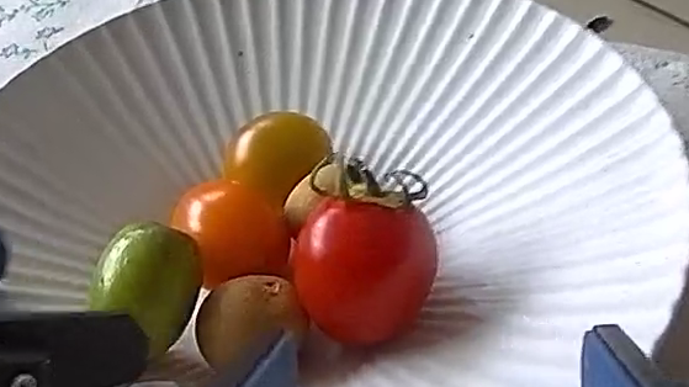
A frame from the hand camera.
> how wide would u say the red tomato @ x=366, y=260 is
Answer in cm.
3.3 cm wide.
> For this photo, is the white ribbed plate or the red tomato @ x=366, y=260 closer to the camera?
The red tomato sits closer.
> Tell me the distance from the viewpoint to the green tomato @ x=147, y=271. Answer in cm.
The green tomato @ x=147, y=271 sits about 20.2 cm away.
